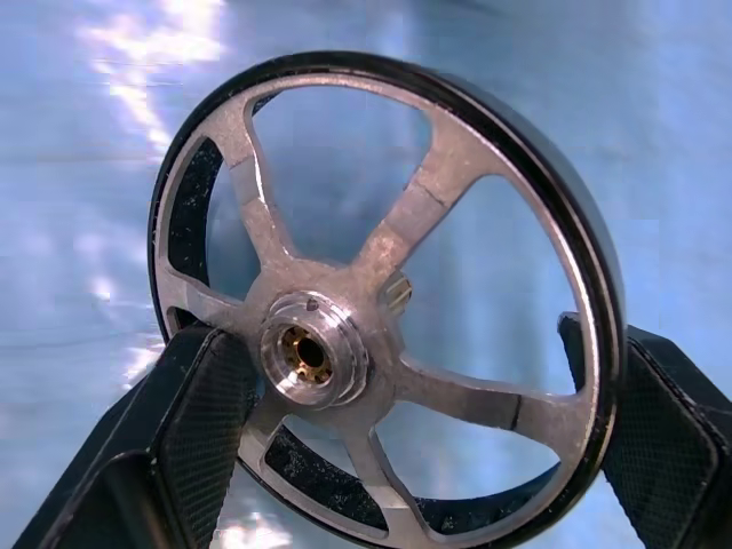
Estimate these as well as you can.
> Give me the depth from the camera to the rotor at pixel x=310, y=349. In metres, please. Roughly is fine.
That's 0.08 metres.
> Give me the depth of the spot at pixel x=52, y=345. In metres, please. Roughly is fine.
That's 0.10 metres.
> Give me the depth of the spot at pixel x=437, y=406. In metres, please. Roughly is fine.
That's 0.07 metres.
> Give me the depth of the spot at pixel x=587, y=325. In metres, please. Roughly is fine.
That's 0.06 metres.
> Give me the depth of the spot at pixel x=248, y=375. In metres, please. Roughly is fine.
That's 0.09 metres.
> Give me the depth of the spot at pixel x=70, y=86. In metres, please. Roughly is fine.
That's 0.10 metres.
